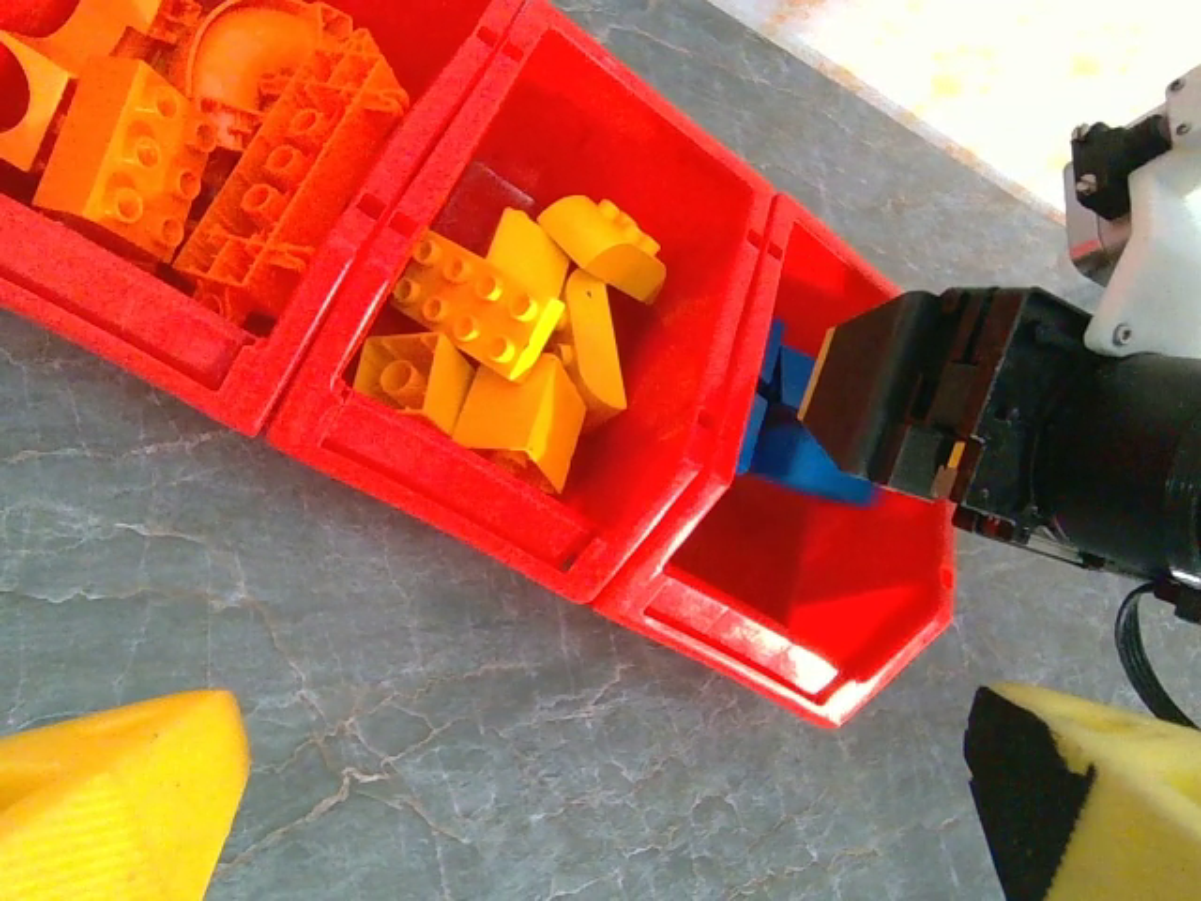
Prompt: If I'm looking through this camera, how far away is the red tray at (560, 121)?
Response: roughly 29.4 cm

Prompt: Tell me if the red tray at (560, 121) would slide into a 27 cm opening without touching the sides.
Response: yes

